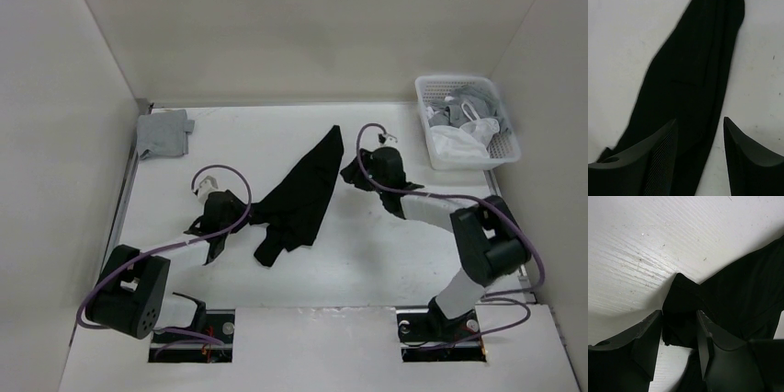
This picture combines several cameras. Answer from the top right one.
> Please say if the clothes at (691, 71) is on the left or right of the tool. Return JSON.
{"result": "left"}
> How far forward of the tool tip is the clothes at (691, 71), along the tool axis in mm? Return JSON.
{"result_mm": 111}
